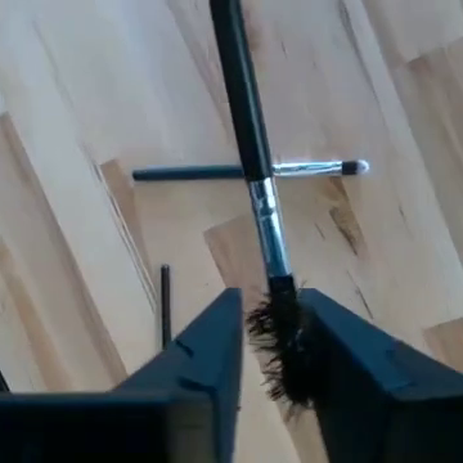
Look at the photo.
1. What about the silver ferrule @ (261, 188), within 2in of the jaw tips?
Yes
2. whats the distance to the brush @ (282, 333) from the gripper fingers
1.9cm
